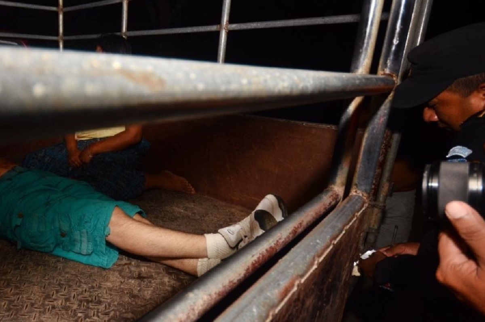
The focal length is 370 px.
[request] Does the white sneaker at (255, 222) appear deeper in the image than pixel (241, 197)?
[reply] no
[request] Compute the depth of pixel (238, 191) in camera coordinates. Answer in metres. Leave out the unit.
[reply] 1.56
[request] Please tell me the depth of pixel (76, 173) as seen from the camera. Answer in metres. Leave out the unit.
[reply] 1.51
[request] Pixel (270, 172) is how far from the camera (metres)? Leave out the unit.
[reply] 1.47
